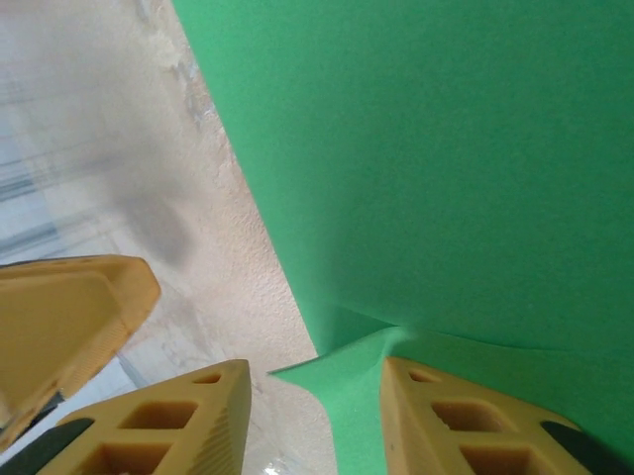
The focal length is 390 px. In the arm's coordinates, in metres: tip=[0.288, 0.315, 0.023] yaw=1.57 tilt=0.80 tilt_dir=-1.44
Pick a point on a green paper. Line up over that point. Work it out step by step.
Green paper: pixel (586, 386)
Going straight down, the gripper lands at: (326, 368)
Gap right in the picture ≈ 0.045 m
Gap up in the picture ≈ 0.028 m (measured parallel to the ground, though from here the point appears below the landing spot)
Picture right, in the arm's axes = (cos(yaw), sin(yaw)) = (cos(1.57), sin(1.57)) = (0.001, 1.000)
Picture up, in the arm's axes = (-sin(yaw), cos(yaw)) = (-1.000, 0.001)
Move = gap right × picture right + gap up × picture up = 0.045 × (0.001, 1.000) + 0.028 × (-1.000, 0.001) = (-0.028, 0.045) m
New position = tip + move = (0.288, 0.315) + (-0.028, 0.045) = (0.260, 0.360) m
Distance to move = √((-0.028)² + 0.045²) = 0.053 m
Lined up before moving (within 0.02 m)? 0.053 ≥ 0.02, so no
